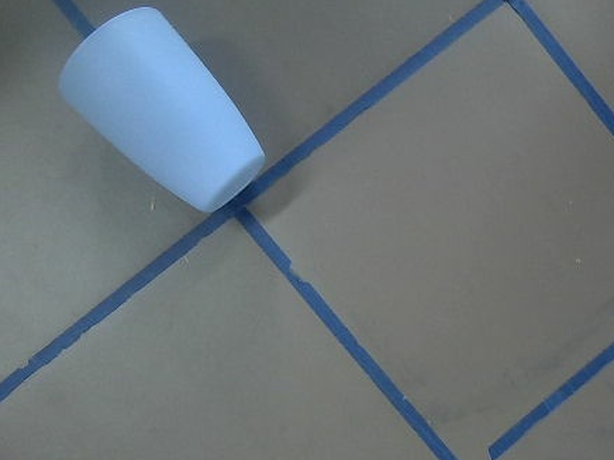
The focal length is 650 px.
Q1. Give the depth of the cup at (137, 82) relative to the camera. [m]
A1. It's 0.370 meters away.

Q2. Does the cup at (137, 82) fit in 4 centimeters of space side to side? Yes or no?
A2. No.

